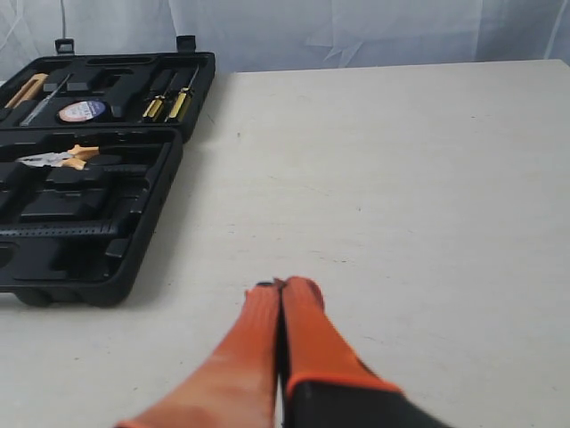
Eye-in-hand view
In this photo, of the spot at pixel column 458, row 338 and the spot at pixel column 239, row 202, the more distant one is the spot at pixel column 239, row 202.
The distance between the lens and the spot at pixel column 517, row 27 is 0.66 m.
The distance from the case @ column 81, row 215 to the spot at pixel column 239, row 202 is 0.13 m.
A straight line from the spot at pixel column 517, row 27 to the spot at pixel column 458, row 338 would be 0.56 m long.
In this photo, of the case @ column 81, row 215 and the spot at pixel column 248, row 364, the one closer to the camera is the spot at pixel column 248, row 364.
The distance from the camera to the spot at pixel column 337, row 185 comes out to 0.43 m.
